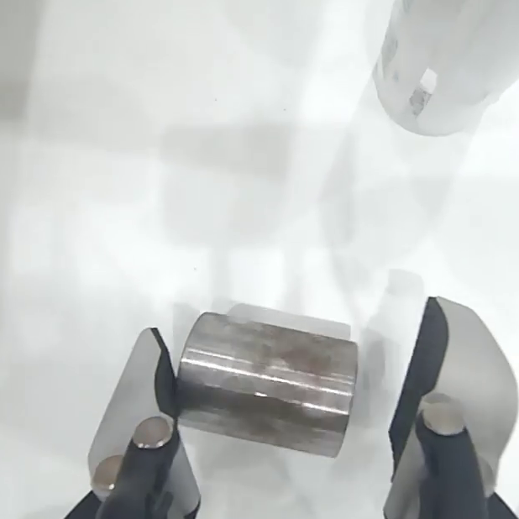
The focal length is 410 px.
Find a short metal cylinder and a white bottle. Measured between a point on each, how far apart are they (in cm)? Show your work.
Short metal cylinder: at (268, 385), depth: about 11.3 cm
White bottle: at (489, 7), depth: about 7.1 cm
Difference across the image: about 8.9 cm
Depth difference = 11.3 - 7.1 = 4.2 cm
Distance = sqrt(difference across the image^2 + depth difference^2) = sqrt(8.9^2 + 4.2^2) = 9.8 cm
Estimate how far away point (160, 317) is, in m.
0.15
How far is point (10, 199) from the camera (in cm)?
14.9
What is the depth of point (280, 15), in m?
0.13
